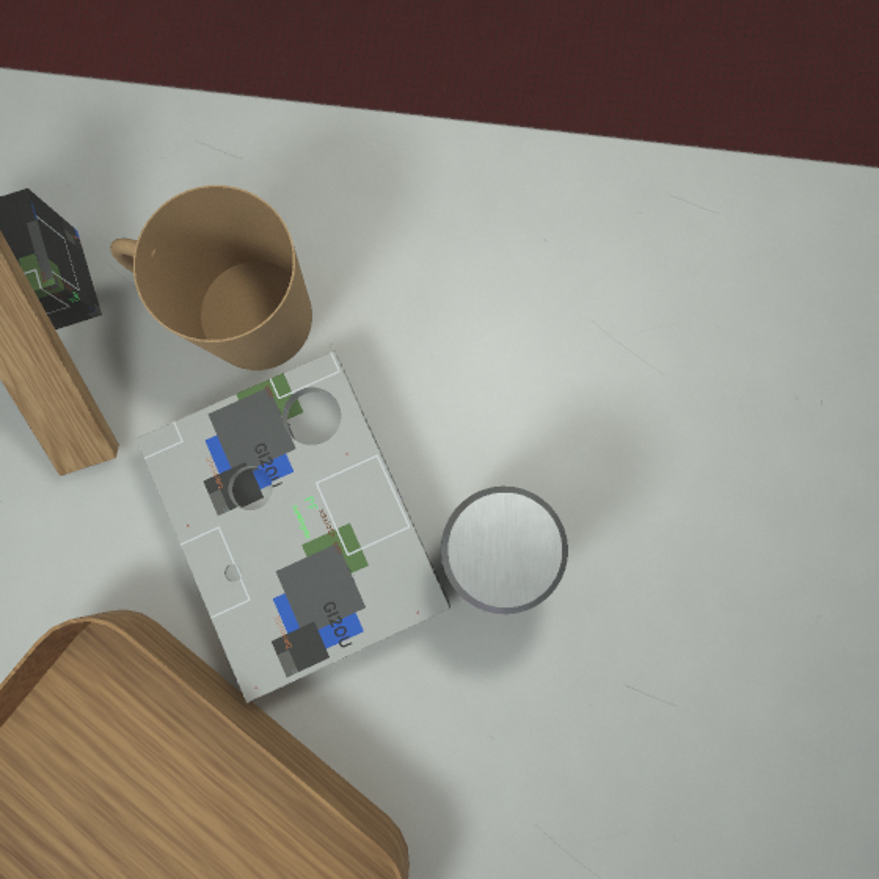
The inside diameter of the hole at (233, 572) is 0.5 inches.
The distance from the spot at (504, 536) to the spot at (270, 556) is 6.5 inches.
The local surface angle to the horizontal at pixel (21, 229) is 0°.
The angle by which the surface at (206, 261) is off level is 86°.
